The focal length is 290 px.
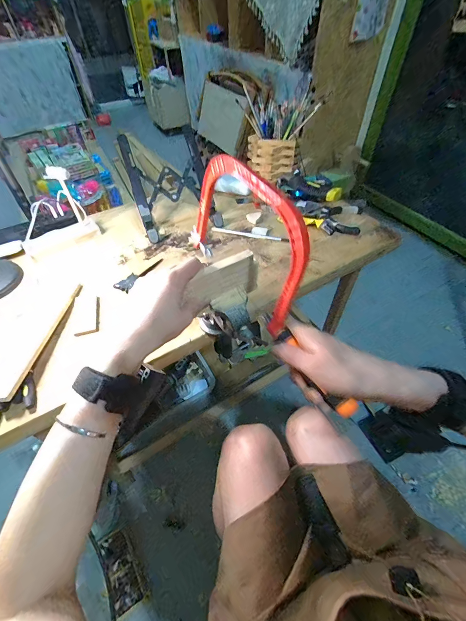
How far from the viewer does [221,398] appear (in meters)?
0.981

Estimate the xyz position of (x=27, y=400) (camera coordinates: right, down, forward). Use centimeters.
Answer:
(-27.0, 11.8, 38.0)

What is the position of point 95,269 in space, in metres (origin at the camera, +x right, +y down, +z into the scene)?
(-0.265, -0.078, 0.556)

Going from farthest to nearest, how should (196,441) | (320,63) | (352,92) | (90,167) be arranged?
1. (90,167)
2. (352,92)
3. (320,63)
4. (196,441)

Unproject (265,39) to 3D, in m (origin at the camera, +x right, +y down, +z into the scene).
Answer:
(0.149, -1.242, 1.324)

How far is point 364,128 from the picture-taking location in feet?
4.886

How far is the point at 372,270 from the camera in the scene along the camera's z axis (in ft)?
2.249

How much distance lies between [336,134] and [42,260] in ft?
4.694

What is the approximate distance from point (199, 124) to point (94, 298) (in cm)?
183.2

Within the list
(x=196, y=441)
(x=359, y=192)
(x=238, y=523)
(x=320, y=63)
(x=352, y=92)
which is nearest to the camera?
(x=238, y=523)

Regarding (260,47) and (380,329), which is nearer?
(380,329)

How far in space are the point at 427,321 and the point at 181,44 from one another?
2316 millimetres

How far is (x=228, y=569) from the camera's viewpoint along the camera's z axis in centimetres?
43.1

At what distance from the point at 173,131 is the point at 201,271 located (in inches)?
102.19

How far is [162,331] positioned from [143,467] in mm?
759

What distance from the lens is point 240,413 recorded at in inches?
38.43

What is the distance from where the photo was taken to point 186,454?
92.1cm

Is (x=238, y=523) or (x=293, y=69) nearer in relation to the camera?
(x=238, y=523)

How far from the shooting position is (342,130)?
1.399 m

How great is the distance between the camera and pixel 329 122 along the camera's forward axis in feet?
4.516

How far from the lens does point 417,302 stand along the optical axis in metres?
0.684

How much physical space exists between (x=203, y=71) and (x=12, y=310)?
204.2cm

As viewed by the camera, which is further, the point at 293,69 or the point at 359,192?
the point at 359,192
